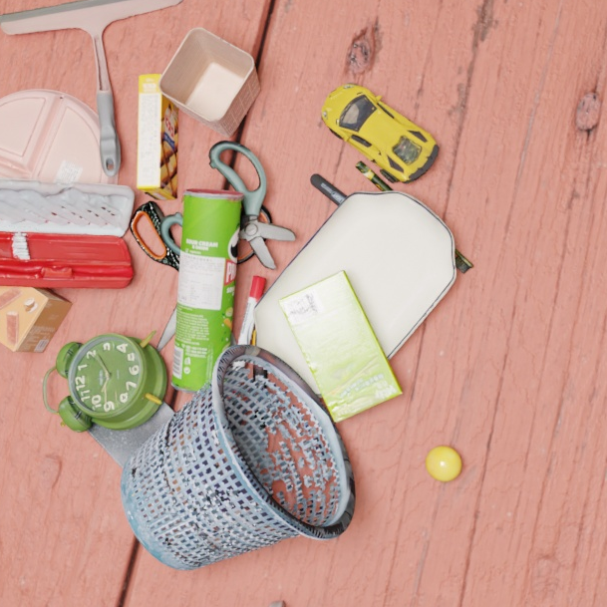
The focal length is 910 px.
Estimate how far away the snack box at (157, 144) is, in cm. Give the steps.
Edge pixels: (158, 74), (157, 199)
Physical span across the view ~ 15.5 cm
Span in the image = sqrt((158 - 157)**2 + (199 - 74)**2) = 125 px
Depth = focal length * physical span / span in the image = 910 * 15.5 / 125 = 112.8 cm
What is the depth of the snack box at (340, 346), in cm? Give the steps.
Edge pixels: (311, 285), (368, 408)
Physical span across the view ~ 15.7 cm
Span in the image = sqrt((368 - 311)**2 + (408 - 285)**2) = 136 px
Depth = focal length * physical span / span in the image = 910 * 15.7 / 136 = 105.1 cm
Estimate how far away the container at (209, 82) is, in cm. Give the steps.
Edge pixels: (172, 56), (252, 105)
Physical span across the view ~ 11.3 cm
Span in the image = sqrt((252 - 172)**2 + (105 - 56)**2) = 94 px
Depth = focal length * physical span / span in the image = 910 * 11.3 / 94 = 109.4 cm
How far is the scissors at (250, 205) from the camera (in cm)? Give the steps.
Edge pixels: (245, 147), (175, 254)
Physical span across the view ~ 15.6 cm
Span in the image = sqrt((245 - 175)**2 + (254 - 147)**2) = 128 px
Depth = focal length * physical span / span in the image = 910 * 15.6 / 128 = 110.9 cm
